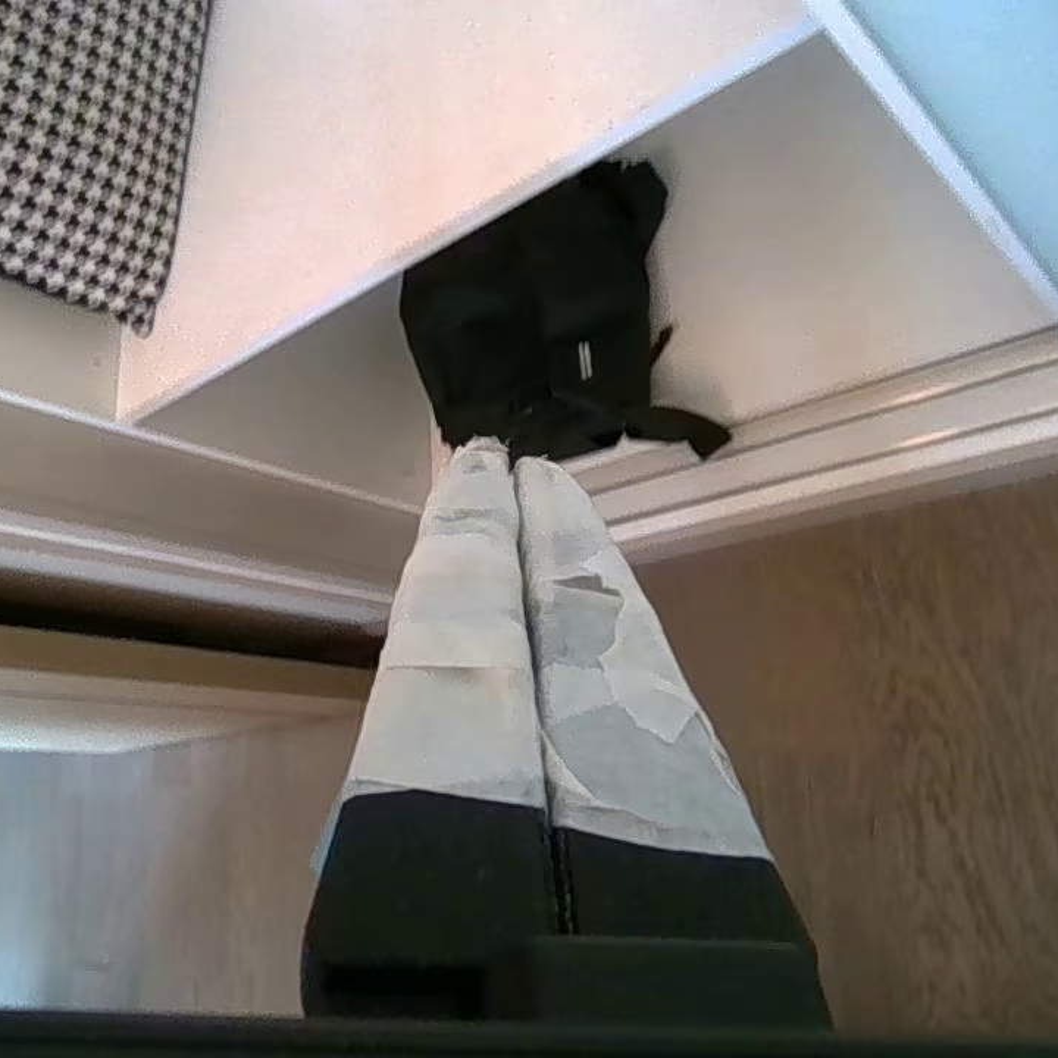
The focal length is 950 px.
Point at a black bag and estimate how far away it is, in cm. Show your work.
Location: (535, 347)
Edge pixels: (418, 370), (649, 311)
Size in pixels = sqrt((649 - 418)^2 + (370 - 311)^2) = 238 px
Real size: about 29.0 cm
Depth = focal length * real size / size in pixels = 950 * 29.0 / 238 = 115.8 cm
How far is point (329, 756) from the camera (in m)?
1.460
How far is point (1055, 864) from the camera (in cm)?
78.2
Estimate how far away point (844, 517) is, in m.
0.964
